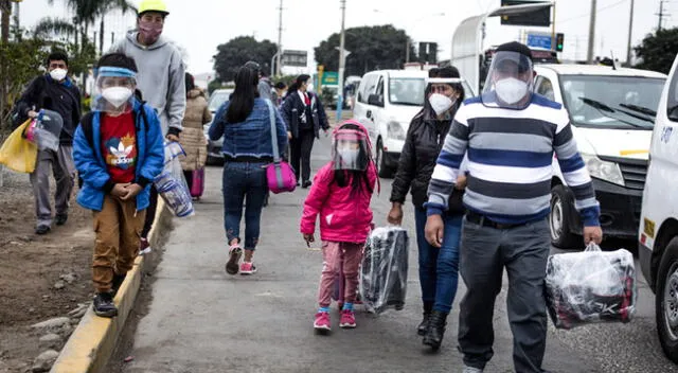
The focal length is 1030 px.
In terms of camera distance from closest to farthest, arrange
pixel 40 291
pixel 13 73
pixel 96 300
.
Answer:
pixel 96 300 → pixel 40 291 → pixel 13 73

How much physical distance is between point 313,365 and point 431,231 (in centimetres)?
125

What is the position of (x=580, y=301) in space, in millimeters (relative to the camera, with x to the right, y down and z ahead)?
(1230, 586, 5266)

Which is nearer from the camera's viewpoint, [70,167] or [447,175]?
[447,175]

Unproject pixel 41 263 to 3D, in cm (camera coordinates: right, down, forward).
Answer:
(-253, 65, 878)

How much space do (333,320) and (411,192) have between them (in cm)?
117

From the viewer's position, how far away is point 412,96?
17.9m

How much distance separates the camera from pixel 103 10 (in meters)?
57.6

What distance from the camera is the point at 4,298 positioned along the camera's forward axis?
7.44 metres

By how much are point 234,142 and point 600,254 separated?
156 inches

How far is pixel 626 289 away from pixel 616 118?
6146mm

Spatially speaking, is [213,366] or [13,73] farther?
[13,73]

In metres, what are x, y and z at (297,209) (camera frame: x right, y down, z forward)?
(-0.55, 0.30, 13.64)

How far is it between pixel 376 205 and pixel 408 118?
322cm

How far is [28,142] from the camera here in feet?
33.6

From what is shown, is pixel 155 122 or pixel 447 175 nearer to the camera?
pixel 447 175

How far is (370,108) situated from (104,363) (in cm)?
1327

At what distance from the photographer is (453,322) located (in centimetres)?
736

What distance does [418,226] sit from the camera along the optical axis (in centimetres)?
685

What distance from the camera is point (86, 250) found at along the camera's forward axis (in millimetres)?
9492

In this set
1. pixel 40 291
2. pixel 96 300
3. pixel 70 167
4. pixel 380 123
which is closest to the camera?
pixel 96 300

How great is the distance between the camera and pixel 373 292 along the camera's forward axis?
269 inches

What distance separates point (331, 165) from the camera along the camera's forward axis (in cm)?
703
